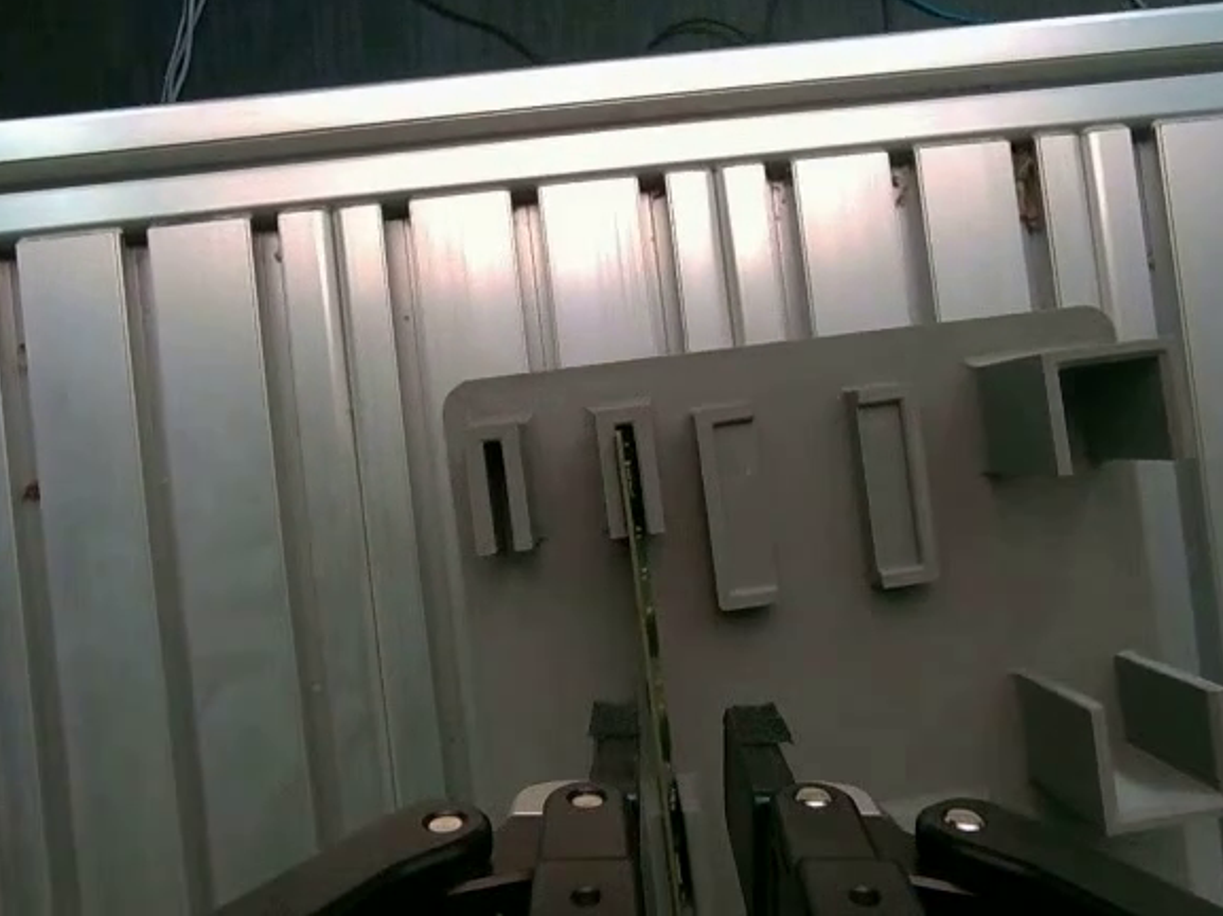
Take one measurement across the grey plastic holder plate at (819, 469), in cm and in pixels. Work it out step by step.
Actual size ≈ 20.8 cm
Edges: (469, 662), (1146, 579)
Apparent size = sqrt((1146 - 469)^2 + (662 - 579)^2) = 682 px
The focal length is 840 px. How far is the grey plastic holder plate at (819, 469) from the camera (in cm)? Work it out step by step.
Depth = focal length * actual size / apparent size = 840 * 20.8 / 682 = 25.6 cm
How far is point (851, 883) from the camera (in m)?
0.089
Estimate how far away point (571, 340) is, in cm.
25.7
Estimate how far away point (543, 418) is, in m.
0.249
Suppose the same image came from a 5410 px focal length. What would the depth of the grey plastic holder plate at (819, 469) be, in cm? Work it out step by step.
Depth = focal length * actual size / apparent size = 5410 * 20.8 / 682 = 165.0 cm
